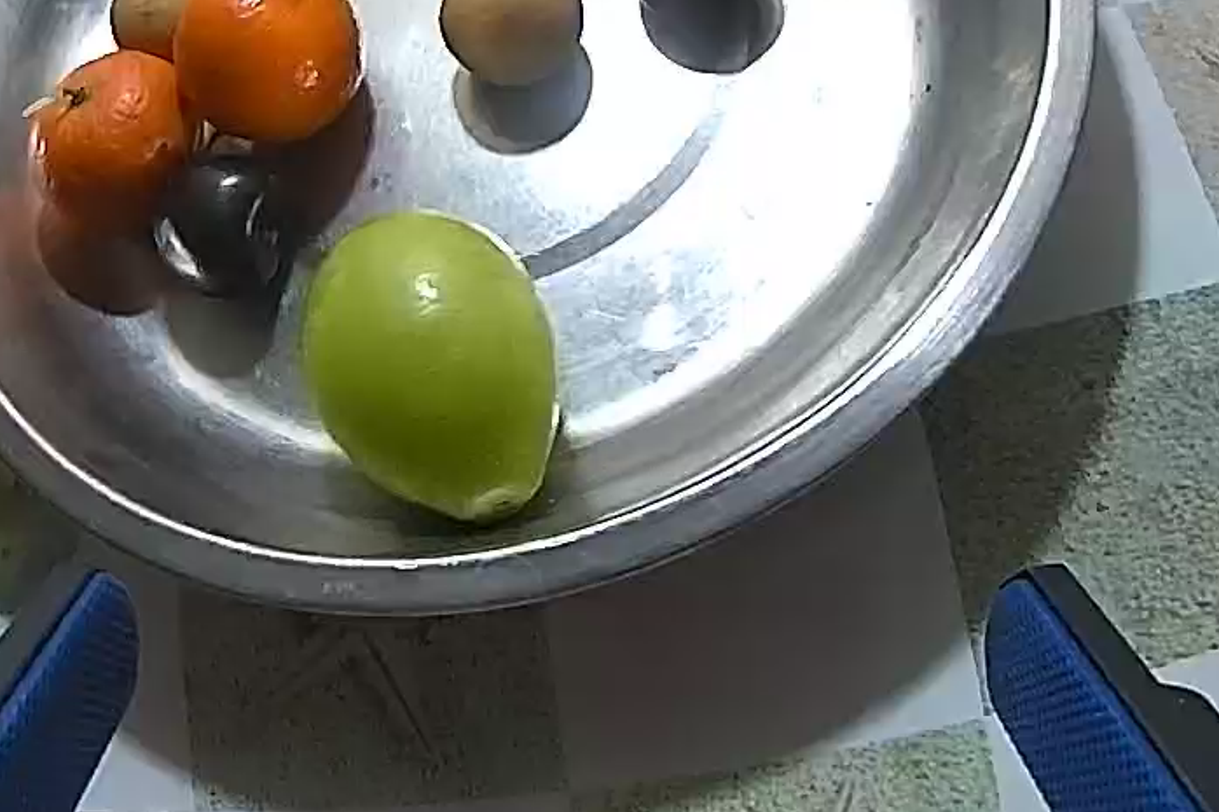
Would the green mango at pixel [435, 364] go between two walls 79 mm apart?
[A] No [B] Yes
[B]
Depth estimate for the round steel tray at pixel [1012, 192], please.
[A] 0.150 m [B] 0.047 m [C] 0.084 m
[A]
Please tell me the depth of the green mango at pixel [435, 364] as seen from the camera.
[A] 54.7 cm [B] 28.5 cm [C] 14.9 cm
[C]
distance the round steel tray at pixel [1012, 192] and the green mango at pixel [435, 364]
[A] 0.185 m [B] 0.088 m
[B]
